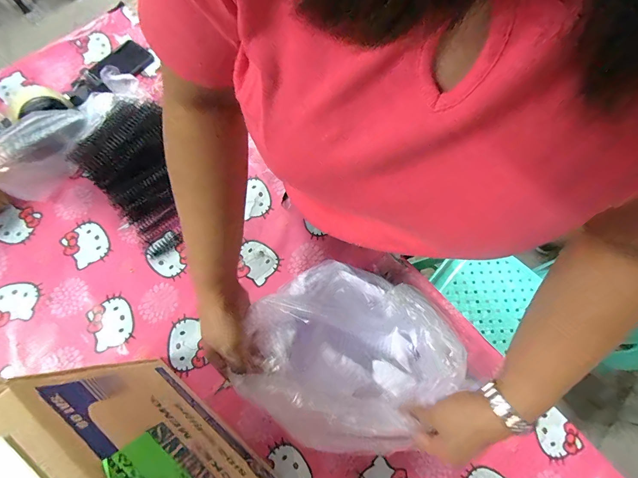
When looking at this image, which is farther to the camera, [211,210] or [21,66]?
[21,66]

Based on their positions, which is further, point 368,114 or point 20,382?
point 20,382

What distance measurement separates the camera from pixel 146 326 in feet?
1.804

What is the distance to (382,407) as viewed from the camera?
0.425m

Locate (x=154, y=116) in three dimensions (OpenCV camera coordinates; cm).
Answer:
(-28.1, -21.0, 56.1)

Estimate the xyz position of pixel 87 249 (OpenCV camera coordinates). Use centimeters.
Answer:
(-41.2, 1.8, 58.7)

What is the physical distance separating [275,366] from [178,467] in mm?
138

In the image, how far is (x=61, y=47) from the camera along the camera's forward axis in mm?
704

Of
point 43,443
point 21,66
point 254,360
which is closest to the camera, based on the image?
point 43,443

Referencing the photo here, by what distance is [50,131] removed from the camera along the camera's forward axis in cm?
52.4

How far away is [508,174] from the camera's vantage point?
205 millimetres

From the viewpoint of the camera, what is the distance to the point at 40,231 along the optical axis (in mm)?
593

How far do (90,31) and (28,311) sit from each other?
2.004ft

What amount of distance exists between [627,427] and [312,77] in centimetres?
140.5

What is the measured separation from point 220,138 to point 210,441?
1.228 ft

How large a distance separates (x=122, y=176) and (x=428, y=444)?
606 millimetres

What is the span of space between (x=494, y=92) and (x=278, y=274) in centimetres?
46.9

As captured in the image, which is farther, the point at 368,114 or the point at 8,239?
the point at 8,239

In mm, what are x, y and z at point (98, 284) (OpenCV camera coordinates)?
(-381, 78, 569)

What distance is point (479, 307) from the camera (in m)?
0.705

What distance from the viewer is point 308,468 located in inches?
19.58

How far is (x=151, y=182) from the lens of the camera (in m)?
0.596

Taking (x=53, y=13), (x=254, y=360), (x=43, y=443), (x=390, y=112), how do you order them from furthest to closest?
(x=53, y=13) > (x=254, y=360) > (x=43, y=443) > (x=390, y=112)
